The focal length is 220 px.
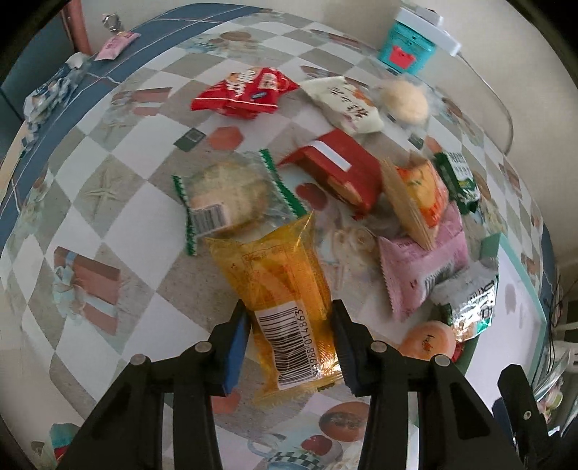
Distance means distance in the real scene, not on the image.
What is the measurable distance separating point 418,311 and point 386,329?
37mm

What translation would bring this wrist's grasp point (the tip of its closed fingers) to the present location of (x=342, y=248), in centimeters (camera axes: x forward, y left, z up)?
(3.2, -4.1, 3.5)

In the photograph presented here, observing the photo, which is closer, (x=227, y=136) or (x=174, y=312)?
(x=174, y=312)

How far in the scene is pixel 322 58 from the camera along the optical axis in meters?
0.22

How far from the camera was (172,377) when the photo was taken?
0.06 meters

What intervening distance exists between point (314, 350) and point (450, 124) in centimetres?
37.6

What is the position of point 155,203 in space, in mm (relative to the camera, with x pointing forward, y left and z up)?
(147, 102, 35)

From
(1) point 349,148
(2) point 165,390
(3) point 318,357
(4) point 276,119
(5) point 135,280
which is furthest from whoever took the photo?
(4) point 276,119

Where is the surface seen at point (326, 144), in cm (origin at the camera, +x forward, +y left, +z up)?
(15.0, -2.8, 7.7)

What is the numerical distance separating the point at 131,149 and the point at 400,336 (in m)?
0.29

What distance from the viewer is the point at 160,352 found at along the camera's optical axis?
0.12 metres

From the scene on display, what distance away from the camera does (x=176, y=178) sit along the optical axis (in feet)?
0.47

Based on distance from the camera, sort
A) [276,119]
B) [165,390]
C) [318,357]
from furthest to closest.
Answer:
[276,119] > [318,357] > [165,390]

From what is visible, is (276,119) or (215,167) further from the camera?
(276,119)

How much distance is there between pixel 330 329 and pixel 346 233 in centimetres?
8.5

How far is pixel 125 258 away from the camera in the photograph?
0.439 ft

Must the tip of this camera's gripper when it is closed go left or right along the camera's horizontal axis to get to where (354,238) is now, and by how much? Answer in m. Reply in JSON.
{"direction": "right", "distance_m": 0.052}

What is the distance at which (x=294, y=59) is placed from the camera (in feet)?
0.70

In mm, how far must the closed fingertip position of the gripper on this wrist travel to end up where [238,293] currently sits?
36

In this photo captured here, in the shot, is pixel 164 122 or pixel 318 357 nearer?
pixel 318 357

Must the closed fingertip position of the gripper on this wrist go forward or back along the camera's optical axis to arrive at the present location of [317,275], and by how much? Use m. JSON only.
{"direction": "back", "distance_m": 0.021}

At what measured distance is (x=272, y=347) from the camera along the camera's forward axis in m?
0.10

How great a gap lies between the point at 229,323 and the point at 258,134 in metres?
0.16

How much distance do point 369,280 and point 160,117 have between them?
0.24m

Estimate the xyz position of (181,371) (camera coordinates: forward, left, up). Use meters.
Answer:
(0.061, 0.036, -0.042)

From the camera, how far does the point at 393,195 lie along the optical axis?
139 mm

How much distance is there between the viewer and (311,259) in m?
0.11
